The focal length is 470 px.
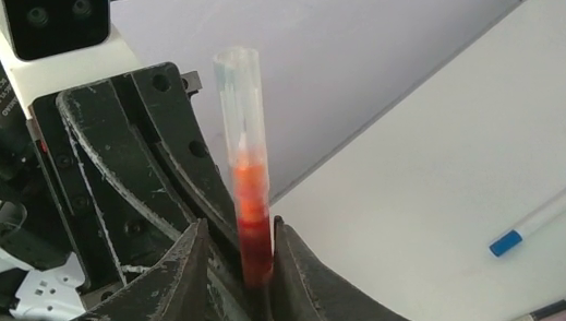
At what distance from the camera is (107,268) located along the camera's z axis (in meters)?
0.20

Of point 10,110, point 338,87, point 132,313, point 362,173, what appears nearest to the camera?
point 132,313

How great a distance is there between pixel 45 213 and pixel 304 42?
0.53 m

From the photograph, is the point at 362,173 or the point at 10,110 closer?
the point at 10,110

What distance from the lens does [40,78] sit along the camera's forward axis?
0.627 feet

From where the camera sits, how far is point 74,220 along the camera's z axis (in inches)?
7.59

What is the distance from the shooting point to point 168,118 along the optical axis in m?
0.19

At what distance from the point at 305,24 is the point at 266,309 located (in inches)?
24.95

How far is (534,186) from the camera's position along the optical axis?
58.3cm

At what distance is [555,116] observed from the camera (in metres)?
0.64

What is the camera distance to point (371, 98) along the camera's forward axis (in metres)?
0.85

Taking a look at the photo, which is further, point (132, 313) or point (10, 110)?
point (10, 110)

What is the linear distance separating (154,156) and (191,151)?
0.02 metres

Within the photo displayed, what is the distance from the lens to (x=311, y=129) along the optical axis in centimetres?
81.8

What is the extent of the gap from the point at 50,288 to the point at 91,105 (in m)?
0.37

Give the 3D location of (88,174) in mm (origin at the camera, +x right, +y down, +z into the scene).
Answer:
(-78, 5, 183)

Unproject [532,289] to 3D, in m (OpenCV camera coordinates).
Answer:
(0.259, 0.135, 0.503)

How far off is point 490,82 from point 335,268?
367 millimetres

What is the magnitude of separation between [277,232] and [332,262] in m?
0.53

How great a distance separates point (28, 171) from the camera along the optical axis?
0.27 metres

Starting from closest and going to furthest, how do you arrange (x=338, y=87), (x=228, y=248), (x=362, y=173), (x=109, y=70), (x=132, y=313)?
(x=132, y=313)
(x=228, y=248)
(x=109, y=70)
(x=362, y=173)
(x=338, y=87)

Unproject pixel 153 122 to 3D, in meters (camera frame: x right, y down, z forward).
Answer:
(-0.053, -0.015, 0.188)
